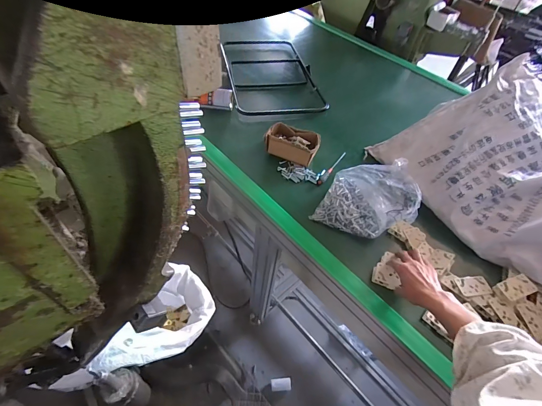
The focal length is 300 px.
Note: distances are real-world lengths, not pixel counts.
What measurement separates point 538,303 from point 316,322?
84.8 cm

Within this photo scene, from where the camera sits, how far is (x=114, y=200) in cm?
19.2

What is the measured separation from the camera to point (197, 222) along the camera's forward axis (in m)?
1.474

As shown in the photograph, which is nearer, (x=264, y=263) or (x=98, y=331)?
(x=98, y=331)

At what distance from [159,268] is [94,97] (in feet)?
0.451

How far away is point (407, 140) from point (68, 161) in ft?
2.989

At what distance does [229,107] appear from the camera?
3.364ft

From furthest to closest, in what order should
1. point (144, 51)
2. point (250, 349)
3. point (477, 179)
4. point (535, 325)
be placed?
point (250, 349) > point (477, 179) > point (535, 325) > point (144, 51)

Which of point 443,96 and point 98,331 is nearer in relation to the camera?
point 98,331

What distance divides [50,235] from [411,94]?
1.905m

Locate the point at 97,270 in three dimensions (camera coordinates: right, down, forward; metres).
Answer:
(-0.127, 0.049, 0.220)

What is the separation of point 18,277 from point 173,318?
0.485m

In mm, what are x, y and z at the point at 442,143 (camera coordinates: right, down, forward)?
(479, -165, 835)

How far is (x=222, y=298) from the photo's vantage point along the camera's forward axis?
149.9 centimetres

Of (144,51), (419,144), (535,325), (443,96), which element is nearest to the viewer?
(144,51)

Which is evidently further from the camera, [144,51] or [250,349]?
[250,349]

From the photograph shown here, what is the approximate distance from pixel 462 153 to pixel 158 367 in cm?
121.0

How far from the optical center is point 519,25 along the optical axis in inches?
75.03

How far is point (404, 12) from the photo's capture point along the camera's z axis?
1.548 m

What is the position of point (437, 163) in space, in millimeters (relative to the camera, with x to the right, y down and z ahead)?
(452, -107, 811)

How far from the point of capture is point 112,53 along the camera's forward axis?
10.5 centimetres

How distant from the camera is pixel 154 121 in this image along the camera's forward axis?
139 mm

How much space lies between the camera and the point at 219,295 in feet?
4.903
